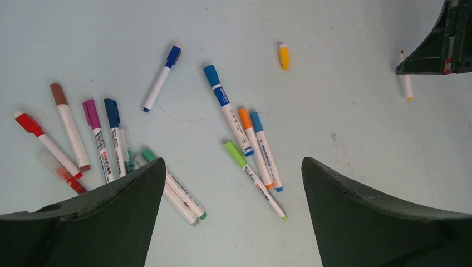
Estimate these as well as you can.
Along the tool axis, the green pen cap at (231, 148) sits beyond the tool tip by 12.0 centimeters.
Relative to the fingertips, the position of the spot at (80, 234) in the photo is lower.
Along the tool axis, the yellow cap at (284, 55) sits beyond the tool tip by 25.2 centimeters.
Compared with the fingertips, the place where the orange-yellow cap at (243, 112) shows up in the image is higher.
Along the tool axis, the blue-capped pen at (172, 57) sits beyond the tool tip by 21.9 centimeters.
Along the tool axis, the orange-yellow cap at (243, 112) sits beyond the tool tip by 16.6 centimeters.
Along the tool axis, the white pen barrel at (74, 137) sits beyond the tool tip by 11.0 centimeters.
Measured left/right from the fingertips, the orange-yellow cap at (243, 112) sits 1.2 centimeters right.
